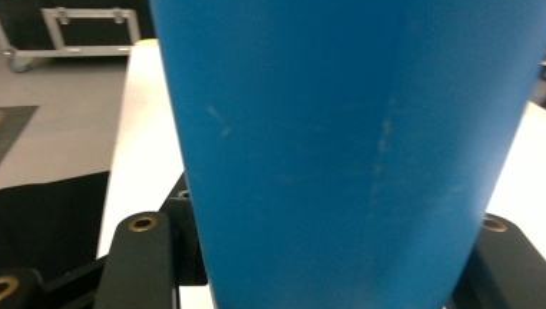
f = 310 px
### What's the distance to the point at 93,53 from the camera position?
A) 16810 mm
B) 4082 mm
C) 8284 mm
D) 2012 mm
D) 2012 mm

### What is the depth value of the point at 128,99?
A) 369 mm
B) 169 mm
A) 369 mm

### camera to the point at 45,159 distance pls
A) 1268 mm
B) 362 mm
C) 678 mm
A) 1268 mm

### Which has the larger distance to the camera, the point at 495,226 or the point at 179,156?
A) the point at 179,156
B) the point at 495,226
A) the point at 179,156

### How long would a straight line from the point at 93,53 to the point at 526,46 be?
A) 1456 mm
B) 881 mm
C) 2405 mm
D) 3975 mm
C) 2405 mm

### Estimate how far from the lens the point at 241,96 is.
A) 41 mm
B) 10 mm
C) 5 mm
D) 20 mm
A) 41 mm

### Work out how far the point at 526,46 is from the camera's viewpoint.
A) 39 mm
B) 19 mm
A) 39 mm

